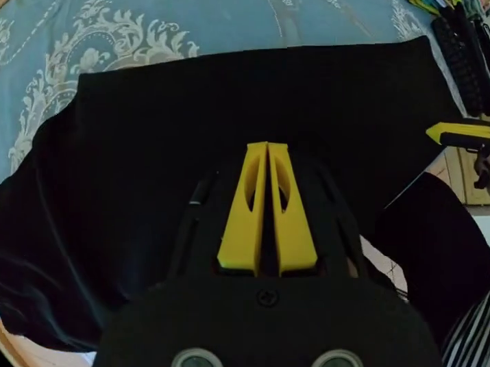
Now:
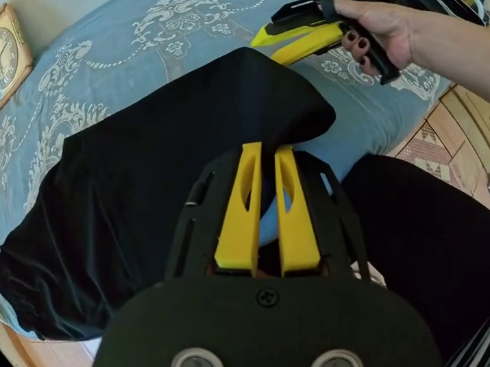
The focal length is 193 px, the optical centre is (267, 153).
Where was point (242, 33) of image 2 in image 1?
[351, 15]
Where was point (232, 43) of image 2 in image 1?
[345, 23]
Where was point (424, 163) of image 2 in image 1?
hidden
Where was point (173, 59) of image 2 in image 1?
[283, 8]
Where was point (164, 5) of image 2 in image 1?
out of view
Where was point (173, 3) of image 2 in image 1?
out of view
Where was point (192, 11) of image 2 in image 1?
out of view
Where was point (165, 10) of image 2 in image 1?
out of view
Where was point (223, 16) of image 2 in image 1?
out of view
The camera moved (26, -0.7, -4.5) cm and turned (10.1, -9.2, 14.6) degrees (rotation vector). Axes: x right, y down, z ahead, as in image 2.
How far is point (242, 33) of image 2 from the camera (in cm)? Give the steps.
Same point in image 1: (351, 15)
Lens distortion: too large to triangulate
Depth by eye ≈ 46.7 cm
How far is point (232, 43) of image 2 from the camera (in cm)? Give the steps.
Same point in image 1: (345, 23)
Lens distortion: too large to triangulate
Depth by eye ≈ 45.0 cm
